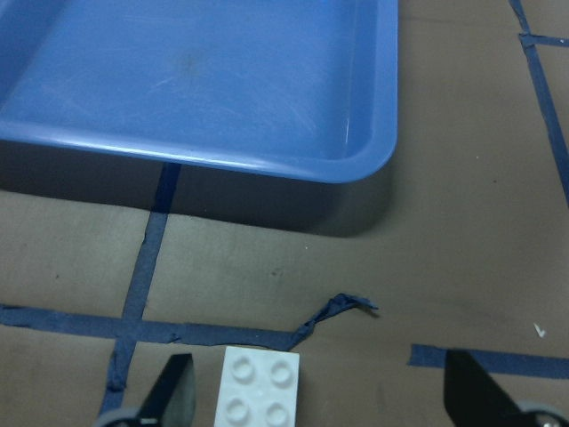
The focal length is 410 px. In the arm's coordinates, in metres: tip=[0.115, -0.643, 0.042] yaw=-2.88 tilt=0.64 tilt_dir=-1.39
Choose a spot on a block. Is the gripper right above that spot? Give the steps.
Block: at (260, 378)
Going straight down, the gripper lands at: (309, 381)
Gap right in the picture ≈ -0.022 m
Gap up in the picture ≈ -0.002 m
Picture right, in the arm's axes = (cos(yaw), sin(yaw)) = (cos(-2.88), sin(-2.88)) = (-0.966, -0.259)
Picture up, in the arm's axes = (-sin(yaw), cos(yaw)) = (0.259, -0.966)
Move = gap right × picture right + gap up × picture up = -0.022 × (-0.966, -0.259) + (-0.002) × (0.259, -0.966) = (0.021, 0.008) m
New position = tip + move = (0.115, -0.643) + (0.021, 0.008) = (0.136, -0.635) m
Length of the move = √(0.021² + 0.008²) = 0.022 m
Lined up (within 0.02 m)? 0.022 ≥ 0.02, so no
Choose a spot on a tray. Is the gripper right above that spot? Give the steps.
Tray: at (279, 88)
Going straight down, the gripper lands at: (309, 381)
Gap right in the picture ≈ -0.013 m
Gap up in the picture ≈ 0.185 m
Picture right, in the arm's axes = (cos(yaw), sin(yaw)) = (cos(-2.88), sin(-2.88)) = (-0.966, -0.259)
Picture up, in the arm's axes = (-sin(yaw), cos(yaw)) = (0.259, -0.966)
Move = gap right × picture right + gap up × picture up = -0.013 × (-0.966, -0.259) + 0.185 × (0.259, -0.966) = (0.060, -0.175) m
New position = tip + move = (0.115, -0.643) + (0.060, -0.175) = (0.175, -0.818) m
Length of the move = √(0.060² + (-0.175)²) = 0.185 m
Lined up (within 0.02 m)? 0.185 ≥ 0.02, so no
